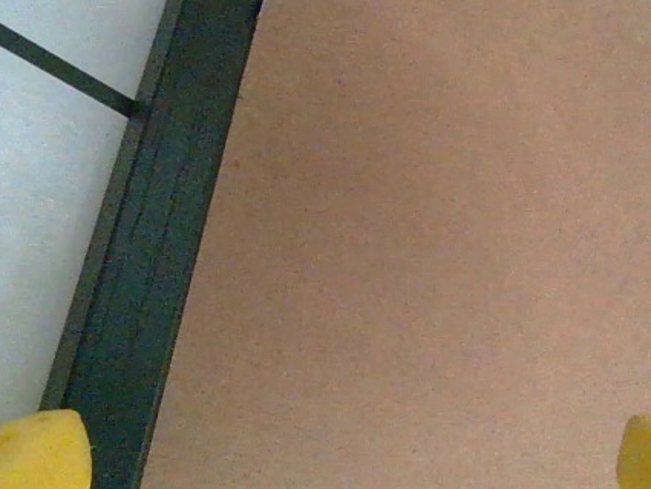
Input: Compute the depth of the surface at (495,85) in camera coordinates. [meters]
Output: 0.169 m
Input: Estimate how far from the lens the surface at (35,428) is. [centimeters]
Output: 8.5 cm
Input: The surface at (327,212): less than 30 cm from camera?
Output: yes
